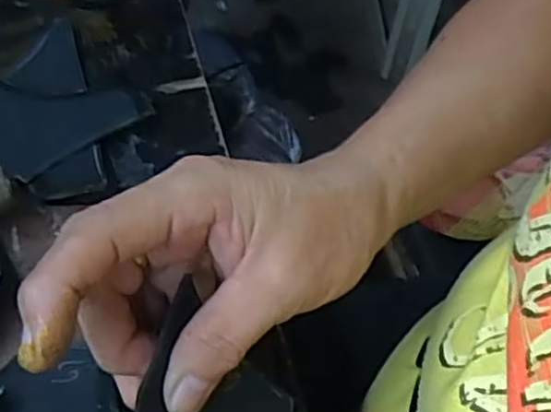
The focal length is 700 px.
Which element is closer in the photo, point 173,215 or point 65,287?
point 65,287

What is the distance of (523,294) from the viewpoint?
22.5 centimetres

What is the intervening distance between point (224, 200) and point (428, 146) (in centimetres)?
10.0

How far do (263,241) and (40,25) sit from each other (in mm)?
301

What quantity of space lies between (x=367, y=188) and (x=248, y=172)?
48mm

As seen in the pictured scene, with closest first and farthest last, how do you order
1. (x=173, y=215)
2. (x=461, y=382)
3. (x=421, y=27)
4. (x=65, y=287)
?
(x=65, y=287) < (x=173, y=215) < (x=461, y=382) < (x=421, y=27)

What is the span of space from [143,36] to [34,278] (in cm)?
28.8

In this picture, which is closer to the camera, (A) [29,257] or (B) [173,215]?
(B) [173,215]

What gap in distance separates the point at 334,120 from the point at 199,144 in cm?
108.6

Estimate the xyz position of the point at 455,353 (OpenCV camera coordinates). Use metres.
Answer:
(0.073, 0.060, 0.278)

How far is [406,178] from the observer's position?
27.6 cm

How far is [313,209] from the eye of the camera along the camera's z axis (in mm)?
239

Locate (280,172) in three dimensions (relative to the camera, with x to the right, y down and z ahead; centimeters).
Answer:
(0.2, -1.2, 24.9)

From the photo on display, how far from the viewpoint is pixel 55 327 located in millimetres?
196

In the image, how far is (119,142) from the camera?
0.396 metres

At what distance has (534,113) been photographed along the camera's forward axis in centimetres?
31.3

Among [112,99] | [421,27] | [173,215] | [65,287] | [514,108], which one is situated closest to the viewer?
[65,287]

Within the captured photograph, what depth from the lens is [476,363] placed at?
0.258m

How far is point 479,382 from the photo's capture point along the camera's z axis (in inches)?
10.06

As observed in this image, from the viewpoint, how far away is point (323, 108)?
4.920 ft

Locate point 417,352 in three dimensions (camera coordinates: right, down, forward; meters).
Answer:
(0.076, 0.078, 0.366)

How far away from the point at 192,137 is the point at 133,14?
0.382 ft

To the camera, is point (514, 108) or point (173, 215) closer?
point (173, 215)
